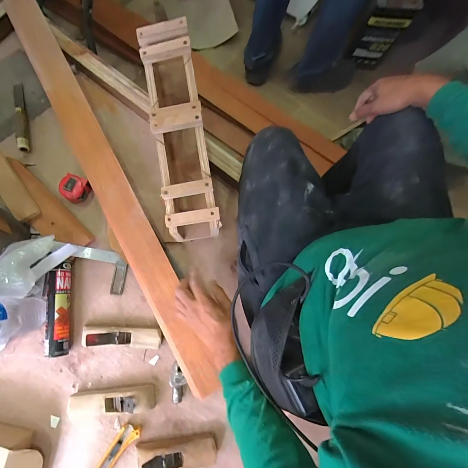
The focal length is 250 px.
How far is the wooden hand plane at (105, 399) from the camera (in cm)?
55.6
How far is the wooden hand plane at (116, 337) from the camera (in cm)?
56.4
